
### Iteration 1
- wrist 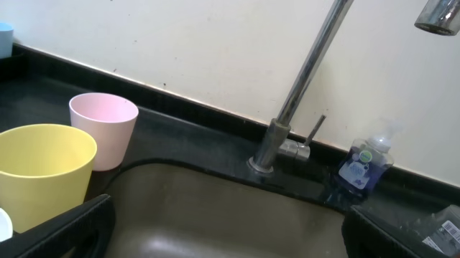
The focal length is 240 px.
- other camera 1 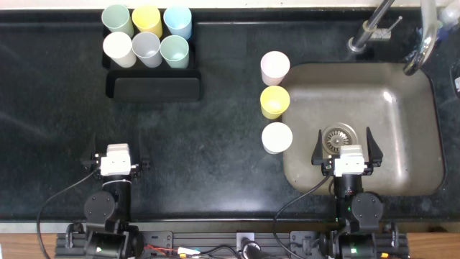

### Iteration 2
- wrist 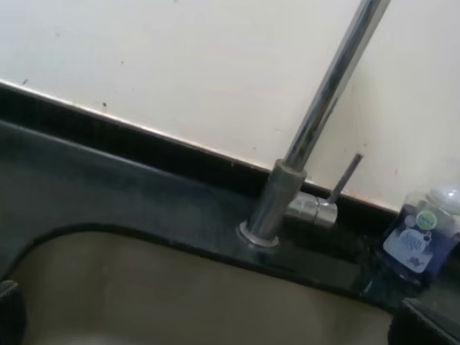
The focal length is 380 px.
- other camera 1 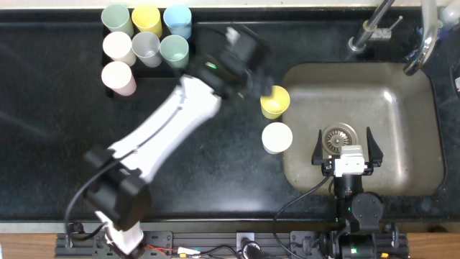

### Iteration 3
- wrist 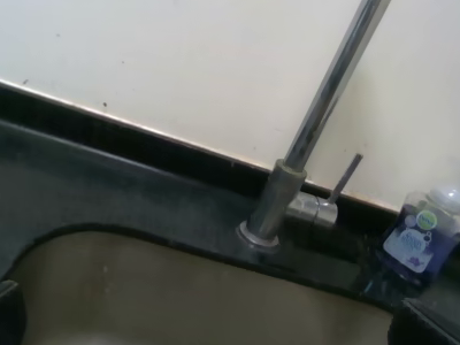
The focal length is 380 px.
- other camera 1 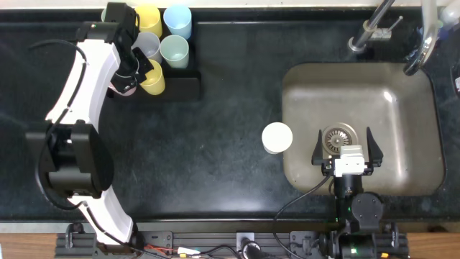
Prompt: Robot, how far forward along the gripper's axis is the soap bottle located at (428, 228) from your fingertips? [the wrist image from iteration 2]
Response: ~29.4 cm

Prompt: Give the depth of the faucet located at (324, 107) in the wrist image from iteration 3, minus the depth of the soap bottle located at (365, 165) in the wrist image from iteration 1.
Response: -7.4 cm

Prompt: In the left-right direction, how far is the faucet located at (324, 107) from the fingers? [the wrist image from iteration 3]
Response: 10.8 cm right

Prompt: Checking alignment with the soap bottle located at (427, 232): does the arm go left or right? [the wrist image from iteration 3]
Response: Right

